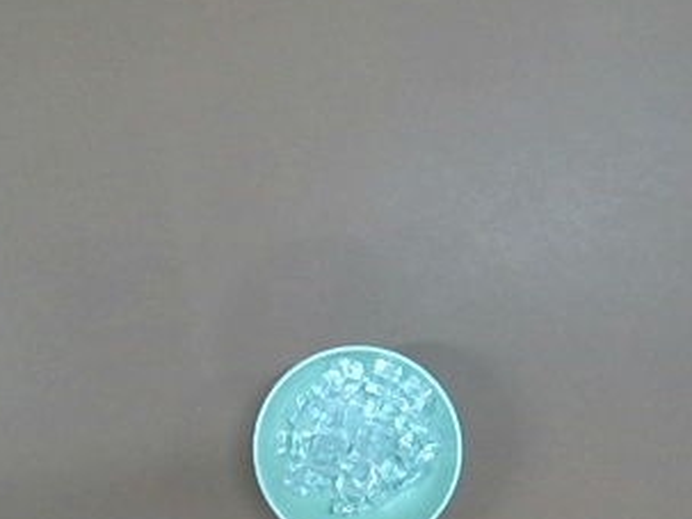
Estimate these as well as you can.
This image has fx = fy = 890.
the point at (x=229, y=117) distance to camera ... 62.9 cm
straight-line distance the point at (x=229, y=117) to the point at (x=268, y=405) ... 20.2 cm
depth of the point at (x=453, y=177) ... 61.4 cm
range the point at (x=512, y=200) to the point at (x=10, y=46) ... 36.0 cm
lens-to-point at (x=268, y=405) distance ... 56.1 cm
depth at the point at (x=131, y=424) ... 62.2 cm
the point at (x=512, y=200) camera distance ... 61.0 cm
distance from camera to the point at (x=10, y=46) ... 64.3 cm
